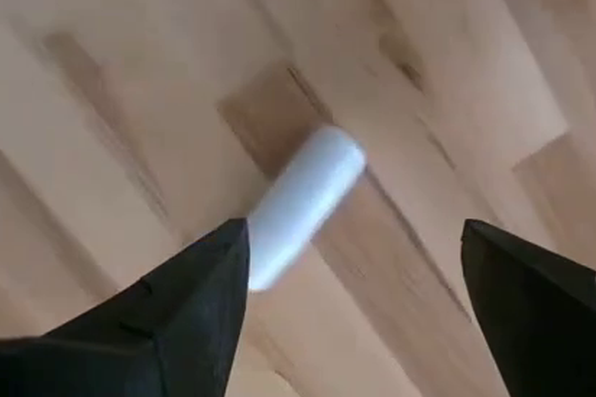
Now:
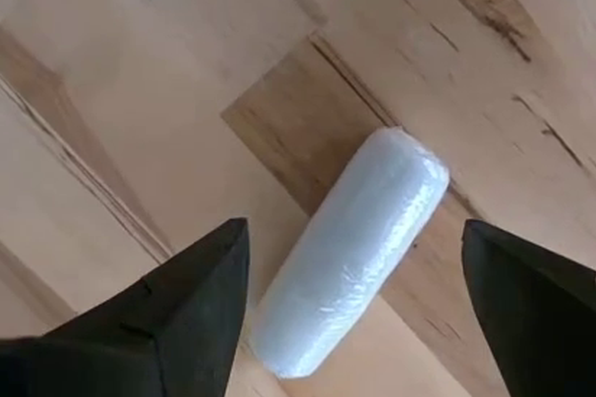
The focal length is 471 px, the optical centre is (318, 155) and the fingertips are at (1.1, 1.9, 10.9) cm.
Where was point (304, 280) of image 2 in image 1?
[265, 223]
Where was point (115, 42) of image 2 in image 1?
[148, 46]
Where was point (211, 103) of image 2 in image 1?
[209, 98]
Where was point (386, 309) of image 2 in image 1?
[317, 255]
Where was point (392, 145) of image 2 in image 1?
[333, 138]
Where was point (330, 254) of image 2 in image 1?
[282, 211]
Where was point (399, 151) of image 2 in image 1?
[336, 140]
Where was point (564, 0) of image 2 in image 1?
[446, 56]
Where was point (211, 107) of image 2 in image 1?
[209, 101]
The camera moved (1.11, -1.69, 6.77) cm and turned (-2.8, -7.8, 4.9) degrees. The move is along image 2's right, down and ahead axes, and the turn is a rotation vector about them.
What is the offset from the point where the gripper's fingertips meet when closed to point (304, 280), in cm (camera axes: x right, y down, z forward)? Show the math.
In image 1: (265, 223)
Lens distortion: small
With the camera's turn undone = (265, 223) rotated by (2.8, 7.8, -4.9) degrees = (334, 201)
Shift in y = 201 - 280 = -79 px
Pixels from centre = 201 - 155 = 46 px
Depth = (focal length · move down - pixels from centre · move ahead) / shift = (471 · (-1.69) - 46 · 6.77) / (-79) = (-795.99 - 311.42) / (-79) = -1107.41 / (-79) = 14.0 cm
Right of the camera = (x - centre x) · depth / focal length = (304 - 318) · 14.0 / 471 = -0.4 cm
Down from the camera = (y - centre y) · depth / focal length = (280 - 155) · 14.0 / 471 = 3.7 cm
From the fingertips = (right, down, depth) - fingertips = (-0.4, 3.7, 14.0) - (1.1, 1.9, 10.9) = (-1.5, 1.8, 3.1) cm
Would the fingertips close on that exact spot? no
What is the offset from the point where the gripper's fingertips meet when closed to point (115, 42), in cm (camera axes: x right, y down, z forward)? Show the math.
In image 1: (148, 46)
Lens distortion: small
With the camera's turn undone = (148, 46) rotated by (2.8, 7.8, -4.9) degrees = (207, 38)
Shift in x = 207 - 115 = 92 px
Pixels from centre = 207 - 318 = -111 px
Depth = (focal length · move right - pixels from centre · move ahead) / shift = (471 · 1.11 - (-111) · 6.77) / 92 = (522.81 - (-751.47)) / 92 = 1274.28 / 92 = 13.9 cm
Right of the camera = (x - centre x) · depth / focal length = (115 - 318) · 13.9 / 471 = -6.0 cm
Down from the camera = (y - centre y) · depth / focal length = (42 - 155) · 13.9 / 471 = -3.3 cm
From the fingertips = (right, down, depth) - fingertips = (-6.0, -3.3, 13.9) - (1.1, 1.9, 10.9) = (-7.1, -5.2, 3.0) cm
Would the fingertips close on that exact spot? no
